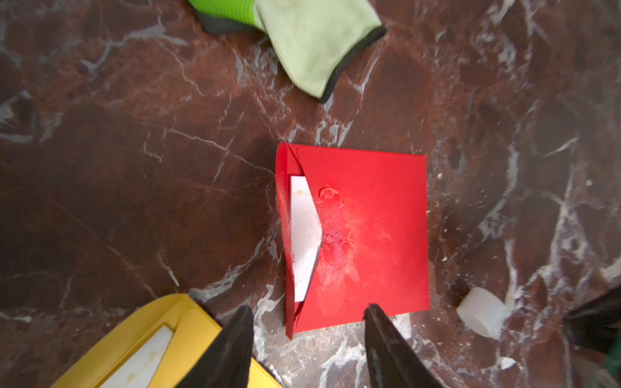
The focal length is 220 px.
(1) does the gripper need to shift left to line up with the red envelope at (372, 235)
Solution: no
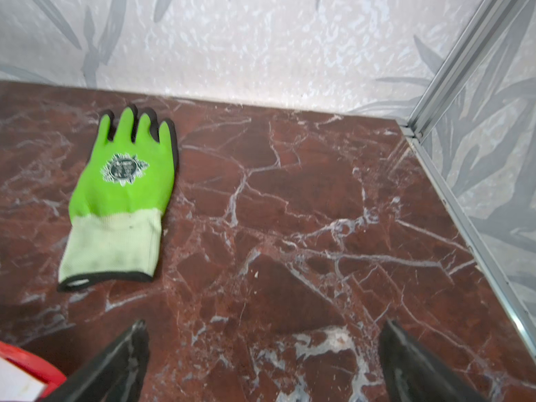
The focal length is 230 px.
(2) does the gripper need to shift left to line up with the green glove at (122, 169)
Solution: yes
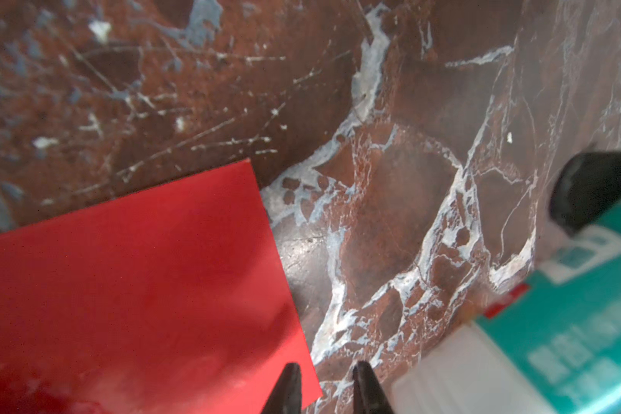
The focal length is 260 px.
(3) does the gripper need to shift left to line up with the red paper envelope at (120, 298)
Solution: yes
